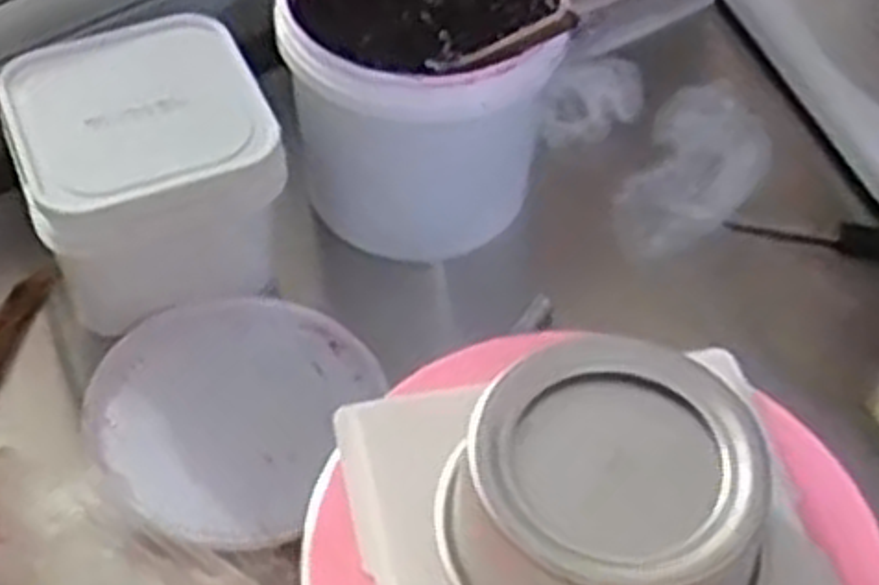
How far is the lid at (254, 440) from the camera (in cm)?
86.2
